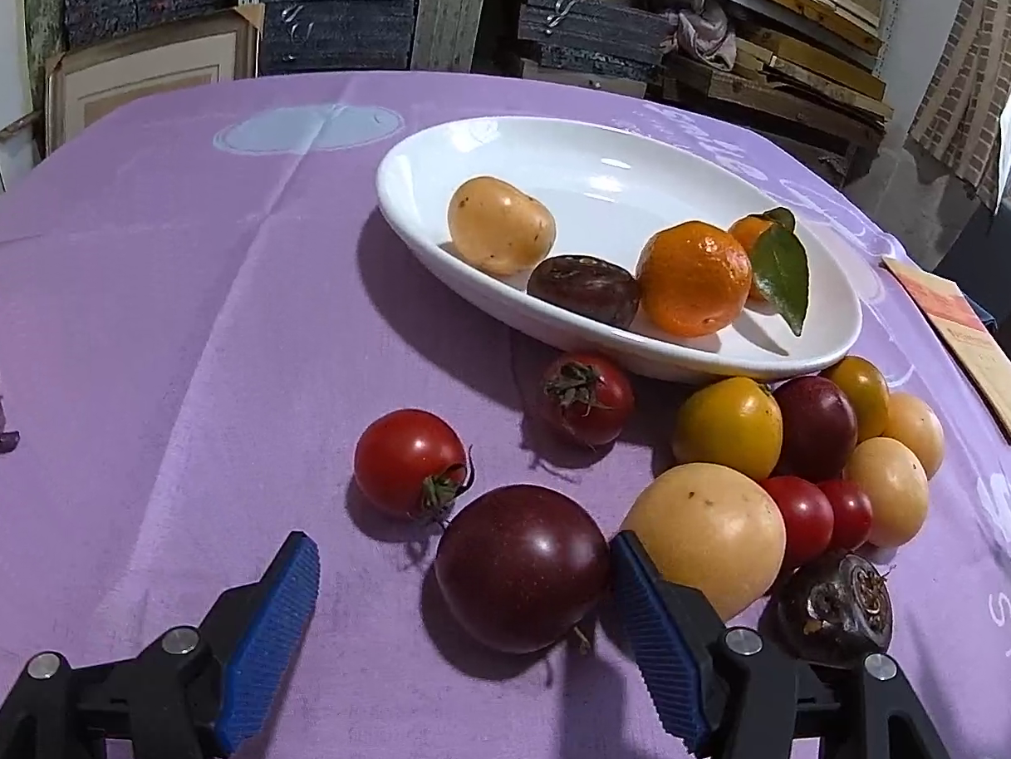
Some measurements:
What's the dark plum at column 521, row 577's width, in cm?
approximately 4 centimetres
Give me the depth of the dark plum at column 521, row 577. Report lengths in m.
approximately 0.10 metres
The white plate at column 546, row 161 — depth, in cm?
approximately 30 centimetres
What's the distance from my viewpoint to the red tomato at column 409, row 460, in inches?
approximately 5 inches
